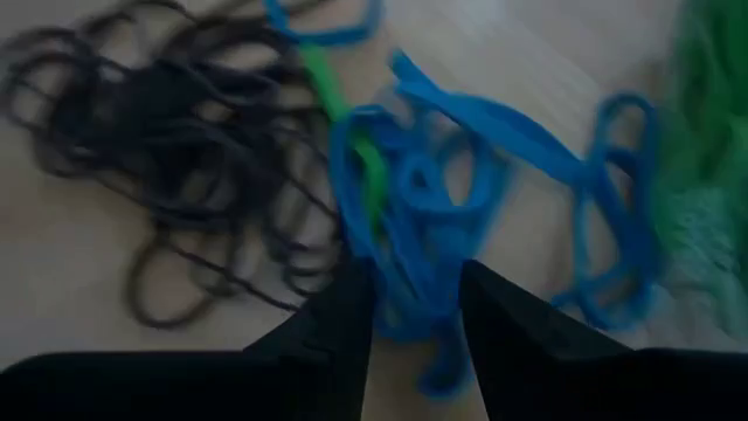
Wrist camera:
sideways + vertical offset from gripper axis to the blue strip located at <435, 229>
Give it in centimetres.
right by 0.7 centimeters, up by 1.1 centimeters
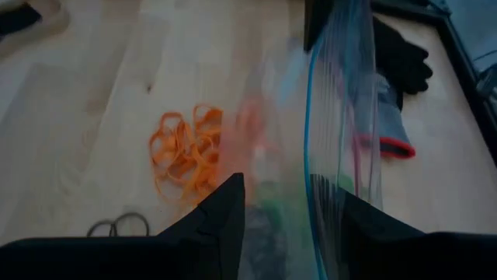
sideways + vertical offset from gripper axis to the black glove located at <401, 57>
Give it in centimetres.
right by 20.9 centimeters, up by 4.2 centimeters
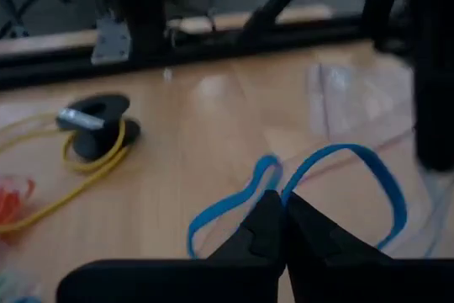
sideways + vertical offset from gripper axis to the black spool located at <103, 106>
Give it in centimetres.
left by 16.6 centimeters, up by 0.7 centimeters
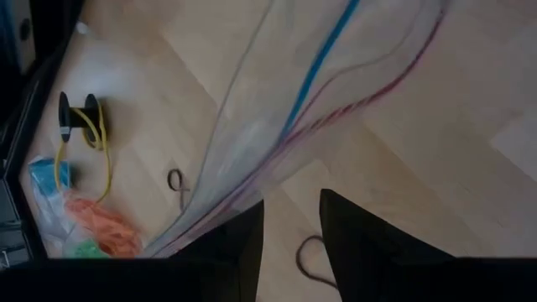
sideways + vertical offset from gripper axis to the blue zip strip located at <310, 75>
Give it in centimetres.
right by 2.2 centimeters, up by 3.9 centimeters
